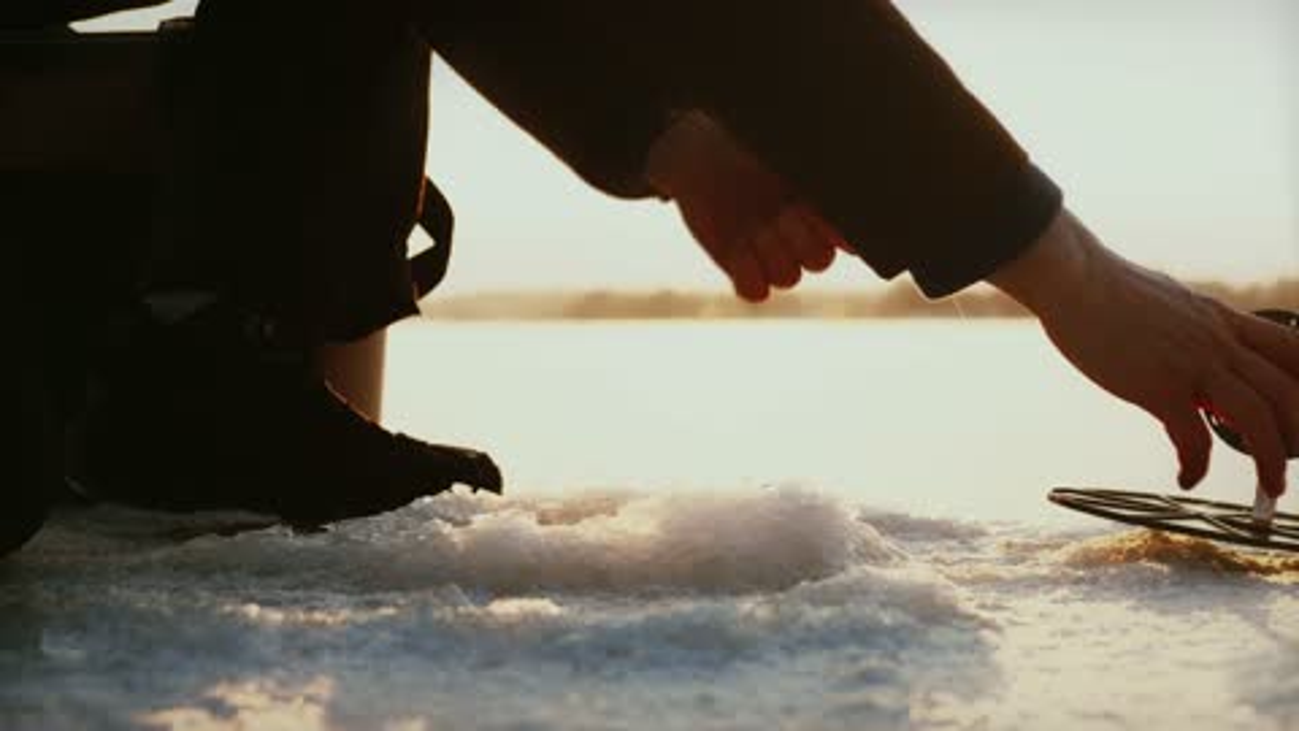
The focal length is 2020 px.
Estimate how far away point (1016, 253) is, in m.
1.045
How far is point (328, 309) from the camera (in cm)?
138.0
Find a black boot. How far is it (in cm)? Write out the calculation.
Location: (247, 429)
Endpoints: (90, 396), (496, 488)
Size in the image = √((496 - 90)² + (488 - 396)²) = 416 px
Actual size ≈ 28.0 cm
Depth = focal length · actual size / size in the image = 2020 · 28.0 / 416 = 136.0 cm
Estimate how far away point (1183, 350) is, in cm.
107.5
